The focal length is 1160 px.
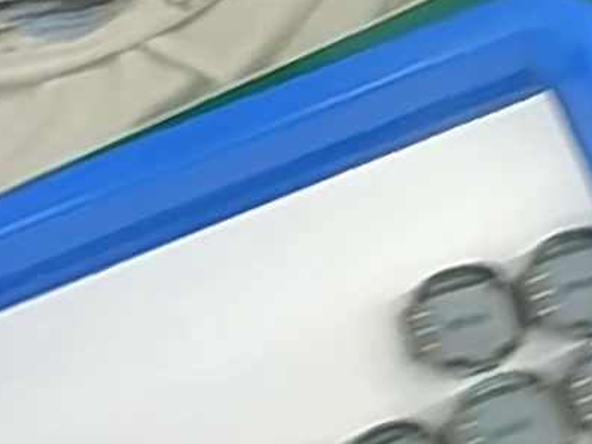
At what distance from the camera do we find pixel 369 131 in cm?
30.1

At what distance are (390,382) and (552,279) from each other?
46 mm

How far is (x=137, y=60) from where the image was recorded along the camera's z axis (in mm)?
389

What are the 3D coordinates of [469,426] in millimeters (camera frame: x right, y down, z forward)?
(41, 48, 270)

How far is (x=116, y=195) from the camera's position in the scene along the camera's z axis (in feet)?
1.017

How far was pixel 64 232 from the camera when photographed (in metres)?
0.307

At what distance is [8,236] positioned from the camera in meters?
0.306

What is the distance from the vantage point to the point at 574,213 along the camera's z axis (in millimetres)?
284

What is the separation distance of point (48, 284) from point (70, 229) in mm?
16

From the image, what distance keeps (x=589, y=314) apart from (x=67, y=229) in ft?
0.444

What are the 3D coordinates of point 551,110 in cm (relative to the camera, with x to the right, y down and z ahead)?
(6.4, -2.8, 28.9)

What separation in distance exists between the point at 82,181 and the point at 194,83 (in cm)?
8.1

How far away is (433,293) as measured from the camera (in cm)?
27.6

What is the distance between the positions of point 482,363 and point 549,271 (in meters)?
0.027

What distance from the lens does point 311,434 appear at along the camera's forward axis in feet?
0.901

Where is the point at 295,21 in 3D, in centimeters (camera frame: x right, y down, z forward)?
(0.0, -6.8, 39.2)

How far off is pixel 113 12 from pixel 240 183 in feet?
0.343

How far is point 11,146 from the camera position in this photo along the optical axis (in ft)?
1.271
